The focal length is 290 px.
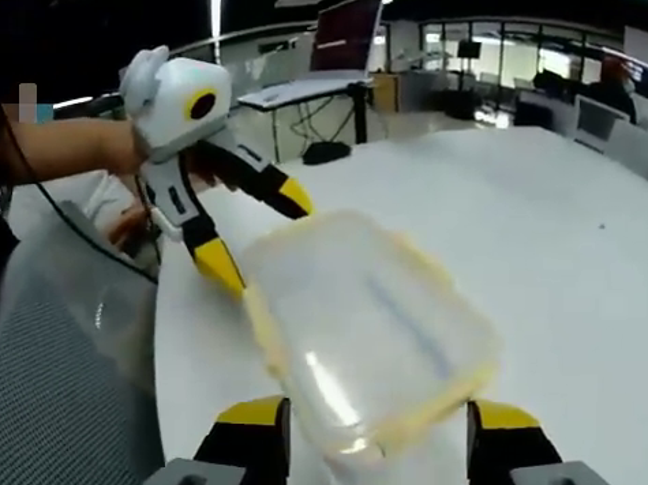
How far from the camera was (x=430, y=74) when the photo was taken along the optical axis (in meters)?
4.05

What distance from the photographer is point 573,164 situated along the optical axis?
0.49 meters

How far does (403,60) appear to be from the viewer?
4.41 metres

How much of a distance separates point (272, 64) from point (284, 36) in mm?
660

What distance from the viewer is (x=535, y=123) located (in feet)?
9.98

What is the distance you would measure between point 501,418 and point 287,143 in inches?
40.50

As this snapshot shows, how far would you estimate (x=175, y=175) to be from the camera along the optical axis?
19.8 centimetres

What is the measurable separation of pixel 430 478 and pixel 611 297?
265 mm

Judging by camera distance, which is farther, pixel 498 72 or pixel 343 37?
pixel 498 72

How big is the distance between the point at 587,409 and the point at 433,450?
0.13 meters

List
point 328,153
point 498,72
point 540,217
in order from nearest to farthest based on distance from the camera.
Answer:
point 540,217 → point 328,153 → point 498,72

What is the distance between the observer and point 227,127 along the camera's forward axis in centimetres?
23.4

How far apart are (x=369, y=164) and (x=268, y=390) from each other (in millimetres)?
437

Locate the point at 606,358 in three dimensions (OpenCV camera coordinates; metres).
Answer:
(0.234, 0.093, 0.139)

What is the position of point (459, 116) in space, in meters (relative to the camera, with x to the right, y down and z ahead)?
(2.096, -2.142, 4.045)

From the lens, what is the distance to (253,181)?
0.780ft

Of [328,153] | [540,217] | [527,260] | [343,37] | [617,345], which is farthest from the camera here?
[343,37]

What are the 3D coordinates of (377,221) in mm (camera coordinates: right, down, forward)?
(65, -27, 353)

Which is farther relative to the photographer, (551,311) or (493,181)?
(493,181)

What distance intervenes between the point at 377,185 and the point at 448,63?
5102mm

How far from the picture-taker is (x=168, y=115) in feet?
0.53

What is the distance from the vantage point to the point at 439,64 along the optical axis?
4.11 metres

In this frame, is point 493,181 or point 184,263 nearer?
point 184,263
